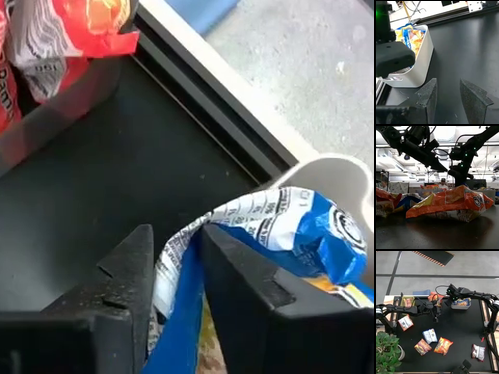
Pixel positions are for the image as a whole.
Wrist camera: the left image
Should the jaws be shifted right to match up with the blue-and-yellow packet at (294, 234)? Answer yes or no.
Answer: Yes.
